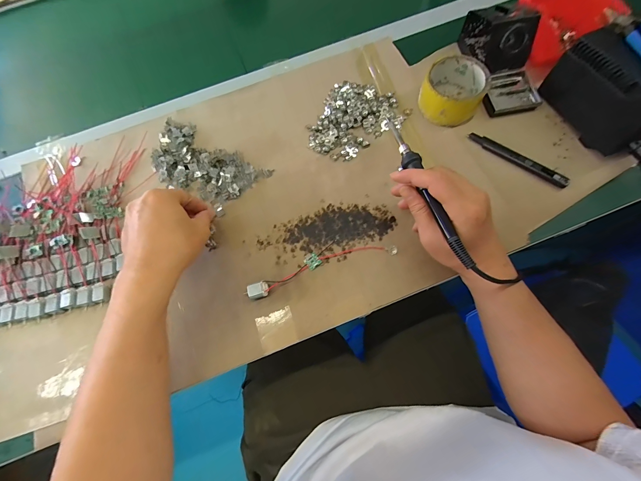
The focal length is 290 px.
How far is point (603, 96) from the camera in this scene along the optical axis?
1.189ft

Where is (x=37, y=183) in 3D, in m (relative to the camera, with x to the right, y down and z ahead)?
(-0.425, -0.086, 0.435)

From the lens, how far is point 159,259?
0.285 meters

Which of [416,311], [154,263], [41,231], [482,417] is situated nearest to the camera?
[154,263]

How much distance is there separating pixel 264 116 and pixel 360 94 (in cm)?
15.4

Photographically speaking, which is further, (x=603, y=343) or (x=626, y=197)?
(x=603, y=343)

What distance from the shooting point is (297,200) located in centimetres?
40.6

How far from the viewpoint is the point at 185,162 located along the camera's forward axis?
421 millimetres

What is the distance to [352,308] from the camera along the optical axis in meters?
0.356

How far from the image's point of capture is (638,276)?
2.950 feet

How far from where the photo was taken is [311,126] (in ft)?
1.449

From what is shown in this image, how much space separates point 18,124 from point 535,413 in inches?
73.33

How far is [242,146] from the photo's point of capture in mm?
437

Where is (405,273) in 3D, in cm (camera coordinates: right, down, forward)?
(10.8, 4.2, 36.6)

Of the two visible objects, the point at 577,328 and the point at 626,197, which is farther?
the point at 577,328

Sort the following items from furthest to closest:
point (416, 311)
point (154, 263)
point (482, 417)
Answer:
point (416, 311), point (482, 417), point (154, 263)

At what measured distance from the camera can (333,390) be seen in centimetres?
46.9

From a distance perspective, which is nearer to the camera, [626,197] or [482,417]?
[482,417]

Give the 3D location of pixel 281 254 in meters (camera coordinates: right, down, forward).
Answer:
(-0.052, 0.019, 0.384)

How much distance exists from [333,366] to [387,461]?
0.174 meters

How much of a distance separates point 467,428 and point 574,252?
48.2 cm

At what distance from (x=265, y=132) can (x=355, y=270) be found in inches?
9.84

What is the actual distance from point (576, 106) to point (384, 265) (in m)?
0.351
